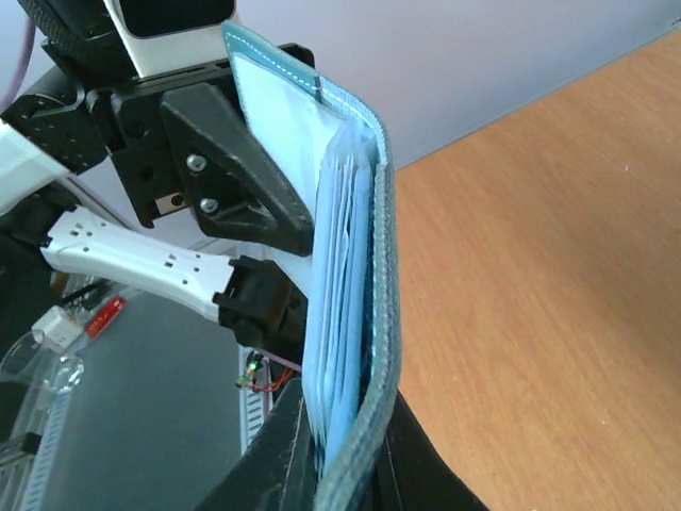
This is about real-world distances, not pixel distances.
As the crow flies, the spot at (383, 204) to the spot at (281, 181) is 0.063 m.
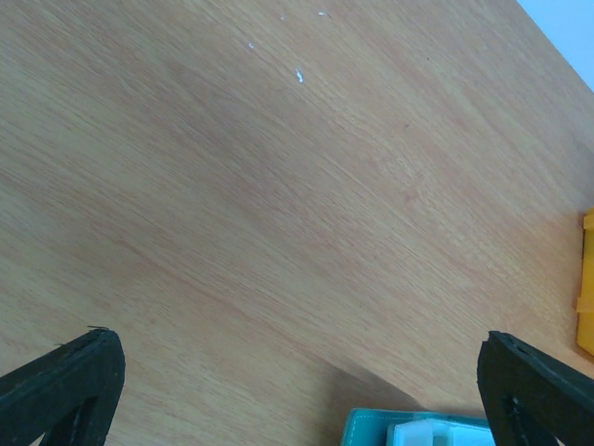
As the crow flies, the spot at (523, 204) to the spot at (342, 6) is 0.226 m.
